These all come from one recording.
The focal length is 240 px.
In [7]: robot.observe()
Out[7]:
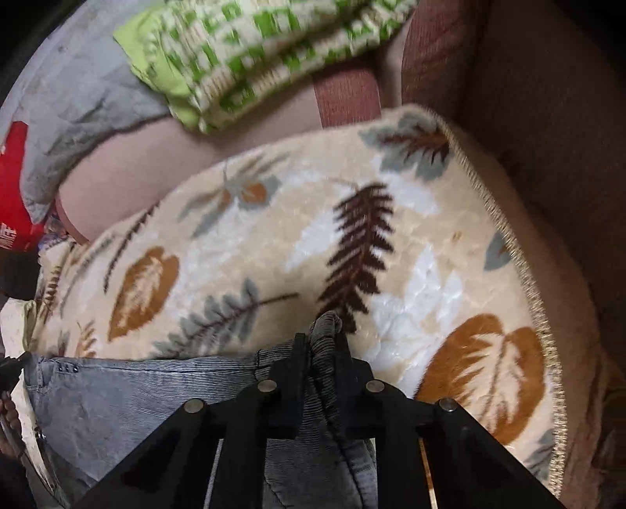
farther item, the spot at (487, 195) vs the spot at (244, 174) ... the spot at (244, 174)
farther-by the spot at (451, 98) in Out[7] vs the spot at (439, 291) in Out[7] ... 4 inches
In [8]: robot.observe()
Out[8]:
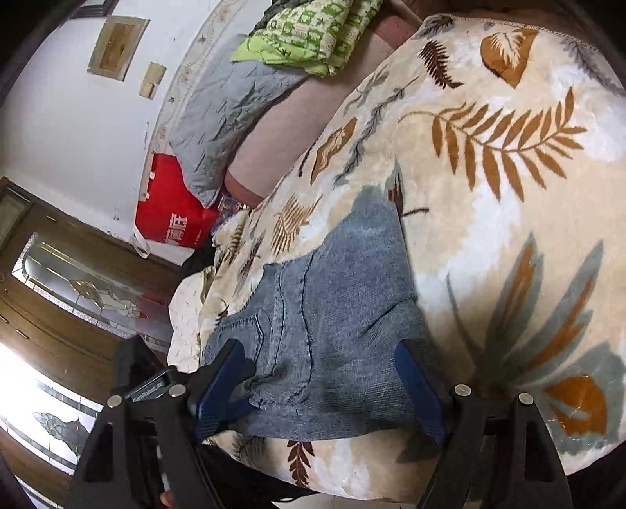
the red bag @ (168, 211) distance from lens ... 29 inches
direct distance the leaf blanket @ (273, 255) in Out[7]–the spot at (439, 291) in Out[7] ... 6 inches
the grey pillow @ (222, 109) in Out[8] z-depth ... 21 inches
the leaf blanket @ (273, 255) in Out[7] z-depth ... 9 inches
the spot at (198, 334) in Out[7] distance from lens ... 8 inches
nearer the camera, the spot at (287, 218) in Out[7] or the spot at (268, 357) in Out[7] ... the spot at (268, 357) in Out[7]
